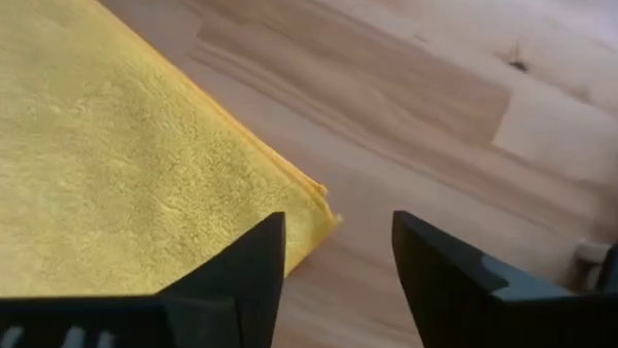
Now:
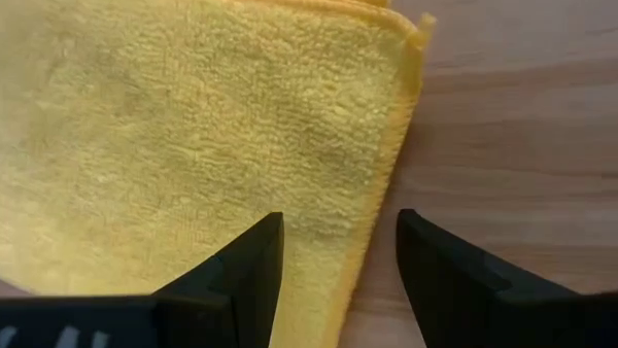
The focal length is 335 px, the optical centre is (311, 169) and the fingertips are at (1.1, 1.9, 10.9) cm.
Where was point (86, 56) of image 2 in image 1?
[125, 106]
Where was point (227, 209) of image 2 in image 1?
[162, 255]
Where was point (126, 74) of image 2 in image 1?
[151, 137]
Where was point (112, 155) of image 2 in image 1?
[87, 173]
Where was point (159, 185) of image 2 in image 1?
[116, 214]
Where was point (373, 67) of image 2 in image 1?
[303, 220]
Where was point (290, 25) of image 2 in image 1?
[273, 175]
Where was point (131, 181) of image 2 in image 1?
[90, 199]
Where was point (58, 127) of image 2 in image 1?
[55, 130]
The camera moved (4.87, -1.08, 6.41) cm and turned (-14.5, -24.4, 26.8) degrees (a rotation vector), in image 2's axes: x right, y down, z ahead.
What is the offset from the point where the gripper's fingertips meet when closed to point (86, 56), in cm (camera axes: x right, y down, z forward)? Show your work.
Same point in image 1: (125, 106)
Lens distortion: small
Corrected for the turn = (125, 106) rotated by (14.5, 24.4, -26.8) degrees = (250, 84)
Shift in x = 250 - 86 = 164 px
Pixels from centre = 250 - 311 = -61 px
Depth = (focal length * move right - pixels from centre * move ahead) / shift = (335 * 4.87 - (-61) * 6.41) / 164 = (1631.45 - (-391.01)) / 164 = 2022.46 / 164 = 12.3 cm
Right of the camera = (x - centre x) * depth / focal length = (86 - 311) * 12.3 / 335 = -8.3 cm
Down from the camera = (y - centre y) * depth / focal length = (56 - 169) * 12.3 / 335 = -4.1 cm
Offset = (right, down, depth) - fingertips = (-8.3, -4.1, 12.3) - (1.1, 1.9, 10.9) = (-9.4, -6.0, 1.4) cm
Would the fingertips close on that exact spot? no
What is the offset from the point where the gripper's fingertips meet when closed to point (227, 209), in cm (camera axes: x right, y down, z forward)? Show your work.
Same point in image 1: (162, 255)
Lens distortion: small
Corrected for the turn = (162, 255) rotated by (14.5, 24.4, -26.8) degrees = (342, 187)
Shift in x = 342 - 227 = 115 px
Pixels from centre = 342 - 311 = 31 px
Depth = (focal length * move right - pixels from centre * move ahead) / shift = (335 * 4.87 - 31 * 6.41) / 115 = (1631.45 - 198.71) / 115 = 1432.74 / 115 = 12.5 cm
Right of the camera = (x - centre x) * depth / focal length = (227 - 311) * 12.5 / 335 = -3.1 cm
Down from the camera = (y - centre y) * depth / focal length = (209 - 169) * 12.5 / 335 = 1.5 cm
Offset = (right, down, depth) - fingertips = (-3.1, 1.5, 12.5) - (1.1, 1.9, 10.9) = (-4.2, -0.4, 1.6) cm
Would the fingertips close on that exact spot? no
